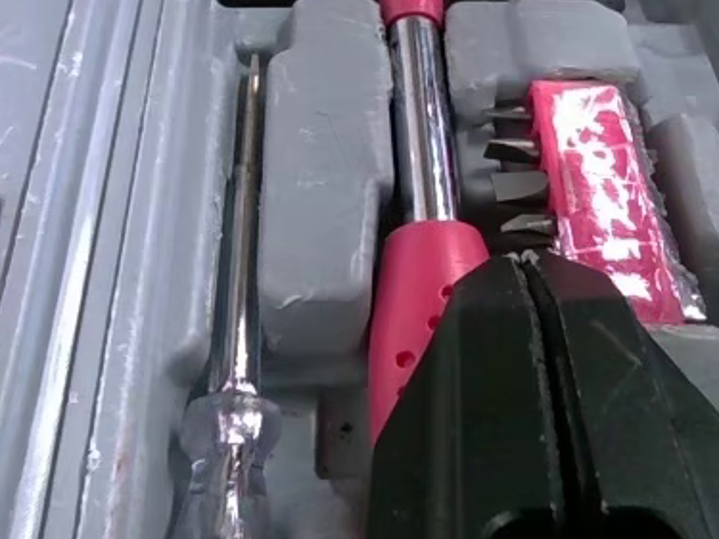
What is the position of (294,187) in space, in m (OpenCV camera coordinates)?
(-0.009, -0.012, 0.112)

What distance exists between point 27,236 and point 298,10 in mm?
58

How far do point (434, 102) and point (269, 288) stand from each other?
43 mm

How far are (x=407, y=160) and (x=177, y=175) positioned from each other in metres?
0.03

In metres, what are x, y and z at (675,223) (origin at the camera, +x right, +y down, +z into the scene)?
(0.050, -0.007, 0.113)

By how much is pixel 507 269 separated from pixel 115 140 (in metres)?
0.06

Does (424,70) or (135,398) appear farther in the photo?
(424,70)

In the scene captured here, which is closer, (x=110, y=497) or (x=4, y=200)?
(x=110, y=497)

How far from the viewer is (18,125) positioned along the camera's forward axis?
0.12 m

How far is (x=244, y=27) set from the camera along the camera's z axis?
5.22 inches

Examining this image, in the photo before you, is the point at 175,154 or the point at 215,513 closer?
the point at 215,513

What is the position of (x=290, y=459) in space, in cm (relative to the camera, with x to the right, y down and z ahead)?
(-0.8, 2.4, 10.0)

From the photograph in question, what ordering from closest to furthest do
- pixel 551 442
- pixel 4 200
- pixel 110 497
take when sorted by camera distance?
pixel 551 442
pixel 110 497
pixel 4 200

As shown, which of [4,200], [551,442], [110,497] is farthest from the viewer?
[4,200]

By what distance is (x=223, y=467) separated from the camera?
95 millimetres

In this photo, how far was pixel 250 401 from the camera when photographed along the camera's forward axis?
9.9 centimetres

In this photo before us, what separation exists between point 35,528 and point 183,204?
0.146 feet

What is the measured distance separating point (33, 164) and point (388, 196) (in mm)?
50

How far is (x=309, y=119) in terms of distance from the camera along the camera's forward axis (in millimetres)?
118

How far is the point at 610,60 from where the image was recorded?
0.409ft

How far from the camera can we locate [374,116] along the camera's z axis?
0.393 feet

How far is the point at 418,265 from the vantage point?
0.344ft

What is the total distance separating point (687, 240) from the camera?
0.11 meters
